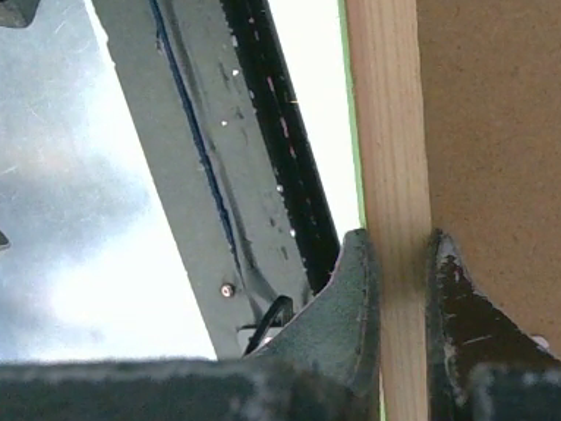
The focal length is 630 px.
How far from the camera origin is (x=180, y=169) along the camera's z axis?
0.496m

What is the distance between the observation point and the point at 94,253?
0.599 m

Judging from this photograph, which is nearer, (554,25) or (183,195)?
(554,25)

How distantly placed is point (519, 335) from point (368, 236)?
55mm

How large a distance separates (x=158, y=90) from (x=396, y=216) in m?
0.377

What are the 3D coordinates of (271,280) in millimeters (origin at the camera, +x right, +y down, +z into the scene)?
(-4, 51, 477)

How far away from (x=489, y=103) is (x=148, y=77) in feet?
1.153

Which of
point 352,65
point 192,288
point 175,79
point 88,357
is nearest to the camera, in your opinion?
point 352,65

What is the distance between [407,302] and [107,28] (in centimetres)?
45.0

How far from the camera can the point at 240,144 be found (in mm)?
454

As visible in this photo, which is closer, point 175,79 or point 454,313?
point 454,313

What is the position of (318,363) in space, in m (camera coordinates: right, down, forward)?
(0.005, 0.018, 0.078)

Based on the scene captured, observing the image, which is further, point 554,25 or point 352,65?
point 554,25

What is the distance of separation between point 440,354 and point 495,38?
4.79 inches

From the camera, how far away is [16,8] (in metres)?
0.129

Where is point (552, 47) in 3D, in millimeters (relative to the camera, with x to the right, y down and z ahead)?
(80, -48, 172)

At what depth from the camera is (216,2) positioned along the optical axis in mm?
428

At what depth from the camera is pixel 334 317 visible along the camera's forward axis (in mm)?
94

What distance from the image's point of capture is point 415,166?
13.4 centimetres

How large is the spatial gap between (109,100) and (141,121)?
1.48 inches

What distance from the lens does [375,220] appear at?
0.448ft

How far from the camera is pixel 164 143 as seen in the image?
49.7 centimetres

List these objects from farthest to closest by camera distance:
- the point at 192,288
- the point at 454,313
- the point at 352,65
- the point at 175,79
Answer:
the point at 192,288 → the point at 175,79 → the point at 352,65 → the point at 454,313
